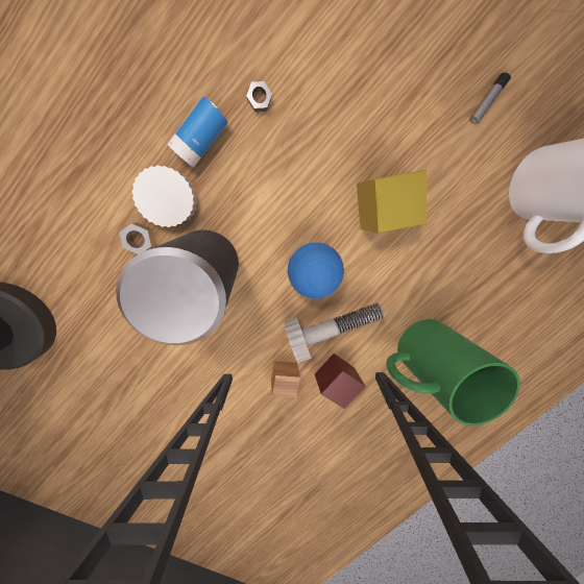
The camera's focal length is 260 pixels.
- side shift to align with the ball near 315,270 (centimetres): right by 1.3
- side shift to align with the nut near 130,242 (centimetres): left by 16.5
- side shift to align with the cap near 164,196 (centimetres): left by 12.4
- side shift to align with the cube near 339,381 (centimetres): right by 4.6
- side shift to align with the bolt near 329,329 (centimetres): right by 3.2
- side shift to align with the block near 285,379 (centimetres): left by 1.6
